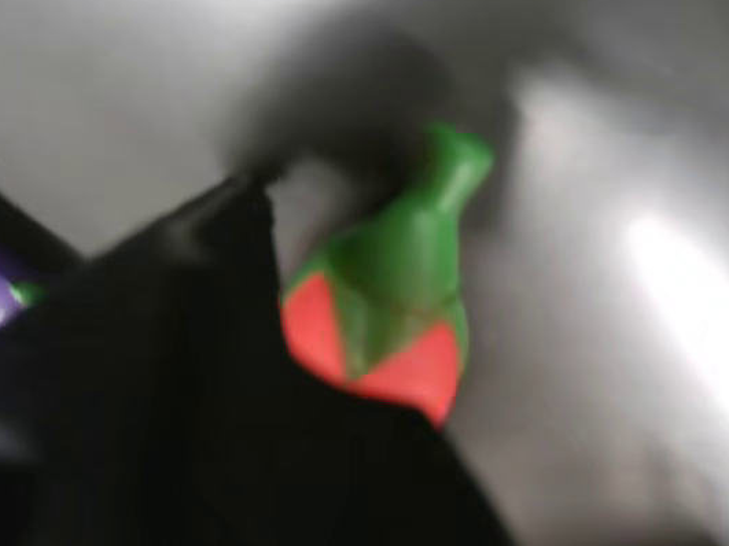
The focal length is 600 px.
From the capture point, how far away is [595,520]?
7.33 inches

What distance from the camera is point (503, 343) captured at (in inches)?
5.46

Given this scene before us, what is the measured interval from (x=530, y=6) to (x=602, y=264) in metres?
0.059

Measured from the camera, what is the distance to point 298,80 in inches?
4.14

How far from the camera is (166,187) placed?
123 mm

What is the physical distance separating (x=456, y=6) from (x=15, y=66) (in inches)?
3.74

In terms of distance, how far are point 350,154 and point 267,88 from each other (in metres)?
0.021

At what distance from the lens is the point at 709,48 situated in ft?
0.289

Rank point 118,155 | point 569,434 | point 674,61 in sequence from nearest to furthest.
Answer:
1. point 674,61
2. point 118,155
3. point 569,434

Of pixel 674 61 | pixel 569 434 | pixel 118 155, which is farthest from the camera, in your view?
pixel 569 434

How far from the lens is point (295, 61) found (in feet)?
0.337

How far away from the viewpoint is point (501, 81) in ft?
0.329

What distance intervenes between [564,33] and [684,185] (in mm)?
42

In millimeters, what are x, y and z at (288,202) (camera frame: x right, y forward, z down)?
(-16, 122, -15)

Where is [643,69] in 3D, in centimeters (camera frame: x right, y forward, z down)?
(5.2, 9.4, -3.8)

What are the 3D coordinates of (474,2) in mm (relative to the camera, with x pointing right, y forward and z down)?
(19, 92, -47)

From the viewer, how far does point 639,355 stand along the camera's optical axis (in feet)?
0.448

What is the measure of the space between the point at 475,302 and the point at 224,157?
0.063 metres

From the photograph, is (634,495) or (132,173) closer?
(132,173)

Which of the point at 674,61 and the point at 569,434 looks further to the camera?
the point at 569,434

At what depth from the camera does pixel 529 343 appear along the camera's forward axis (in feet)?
0.453

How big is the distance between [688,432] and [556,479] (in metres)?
0.046

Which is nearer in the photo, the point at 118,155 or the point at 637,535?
the point at 118,155
